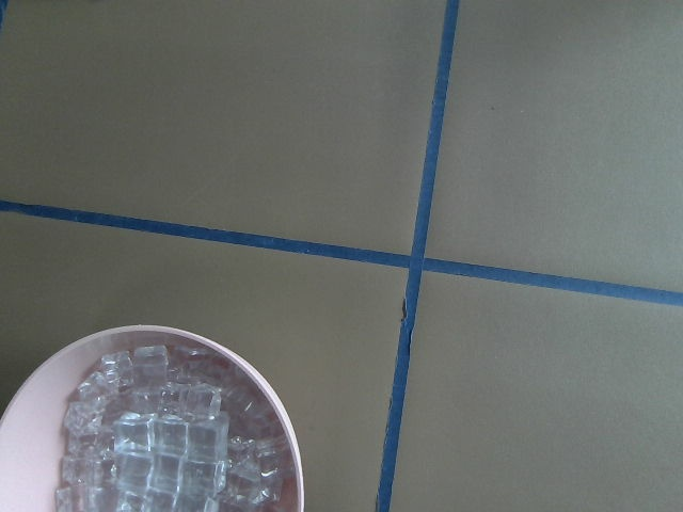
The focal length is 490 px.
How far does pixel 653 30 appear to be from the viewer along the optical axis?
394 mm

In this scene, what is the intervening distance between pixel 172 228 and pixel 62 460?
190 mm

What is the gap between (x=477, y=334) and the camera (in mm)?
383

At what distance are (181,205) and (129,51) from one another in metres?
0.15

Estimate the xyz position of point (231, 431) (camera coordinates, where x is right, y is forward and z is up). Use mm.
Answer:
(-77, 341, -123)

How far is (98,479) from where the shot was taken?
0.34 meters

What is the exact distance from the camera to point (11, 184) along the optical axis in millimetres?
431

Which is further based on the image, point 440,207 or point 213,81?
point 213,81

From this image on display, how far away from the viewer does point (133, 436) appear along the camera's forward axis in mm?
337

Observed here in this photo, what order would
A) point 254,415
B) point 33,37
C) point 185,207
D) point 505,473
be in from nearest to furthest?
point 254,415 < point 505,473 < point 185,207 < point 33,37

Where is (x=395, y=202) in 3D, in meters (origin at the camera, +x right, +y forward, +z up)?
(0.042, 0.399, 0.042)

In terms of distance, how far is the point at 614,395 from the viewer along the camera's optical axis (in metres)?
0.37

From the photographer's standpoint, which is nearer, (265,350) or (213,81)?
(265,350)

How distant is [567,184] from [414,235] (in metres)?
0.13

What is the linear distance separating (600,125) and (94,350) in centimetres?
41.1

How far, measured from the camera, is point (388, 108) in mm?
407

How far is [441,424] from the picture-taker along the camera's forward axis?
0.38 meters

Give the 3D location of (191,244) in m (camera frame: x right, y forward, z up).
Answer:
(-0.126, 0.411, 0.008)

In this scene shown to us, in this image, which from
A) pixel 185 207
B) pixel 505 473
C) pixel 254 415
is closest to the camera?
pixel 254 415

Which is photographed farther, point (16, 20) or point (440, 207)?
point (16, 20)

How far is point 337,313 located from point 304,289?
0.108 feet

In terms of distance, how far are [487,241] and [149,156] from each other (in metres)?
0.29

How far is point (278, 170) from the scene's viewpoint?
0.41m
